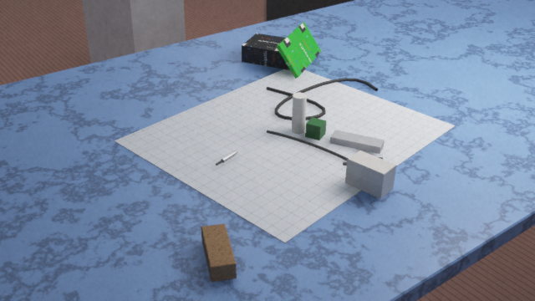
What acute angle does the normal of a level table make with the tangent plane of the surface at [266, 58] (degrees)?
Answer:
0
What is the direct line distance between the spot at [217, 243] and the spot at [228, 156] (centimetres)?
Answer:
22.2
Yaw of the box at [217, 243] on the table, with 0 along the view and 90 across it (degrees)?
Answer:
14
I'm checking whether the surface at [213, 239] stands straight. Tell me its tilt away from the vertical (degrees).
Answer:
90
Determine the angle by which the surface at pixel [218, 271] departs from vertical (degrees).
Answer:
0
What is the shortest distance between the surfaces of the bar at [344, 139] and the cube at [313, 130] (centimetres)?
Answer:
1.5
